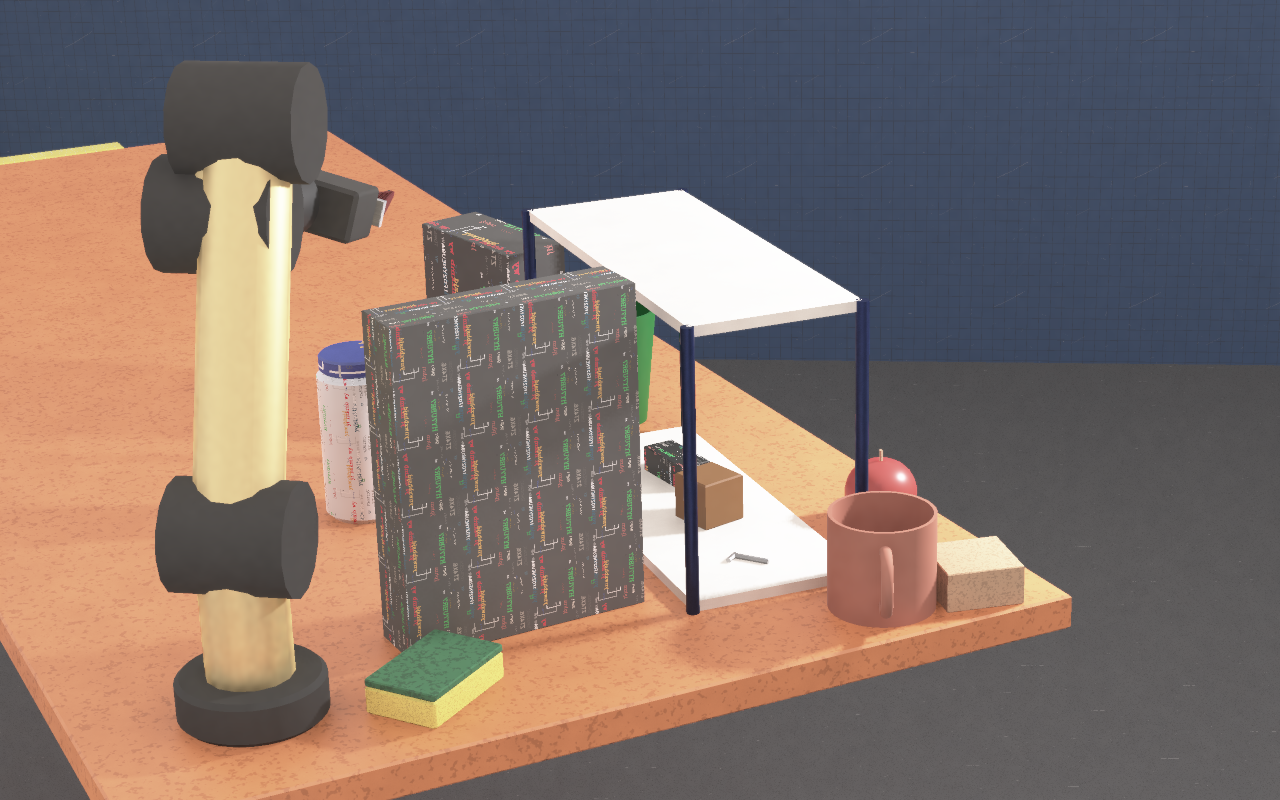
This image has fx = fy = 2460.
The distance separating the mug at (882,559) and the hex key at (747,558) is roughly 18 cm.
The distance separating the spot at (779,515) and the spot at (1063,596) is roughly 28 cm.
The distance separating the spot at (268,418) and the box at (506,456) is roughly 22 cm.
The distance separating the spot at (877,680) and the spot at (922,594) is roughly 198 cm.
The distance separating the spot at (842,224) and the spot at (735,512) is roughly 317 cm.
Comparing how far the mug at (882,559) and the spot at (877,680) are from the camera, the farther is the spot at (877,680).
Along the camera's viewing axis, the box at (506,456) is 192 cm out.
